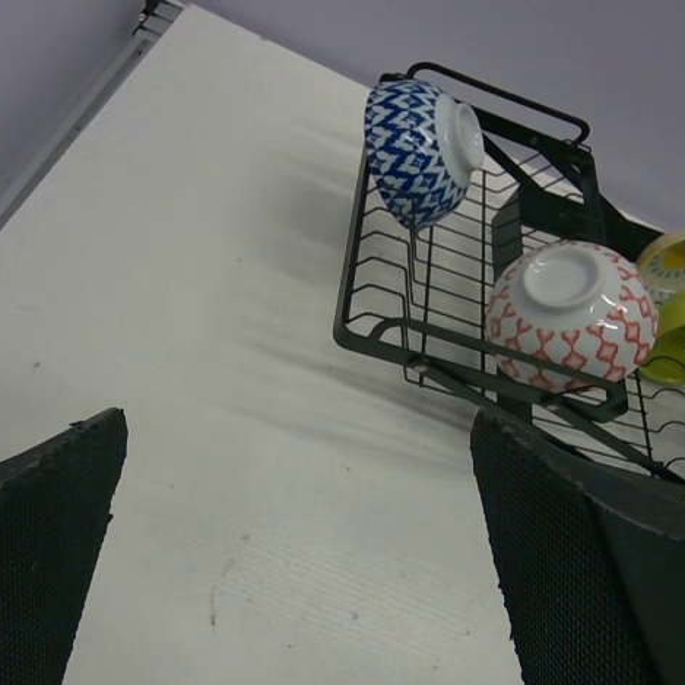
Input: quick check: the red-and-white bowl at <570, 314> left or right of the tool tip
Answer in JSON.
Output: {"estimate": "right"}
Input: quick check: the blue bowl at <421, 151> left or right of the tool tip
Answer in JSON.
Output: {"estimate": "right"}
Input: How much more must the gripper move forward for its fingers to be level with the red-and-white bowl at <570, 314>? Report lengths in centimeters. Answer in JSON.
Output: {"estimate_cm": 17.9}
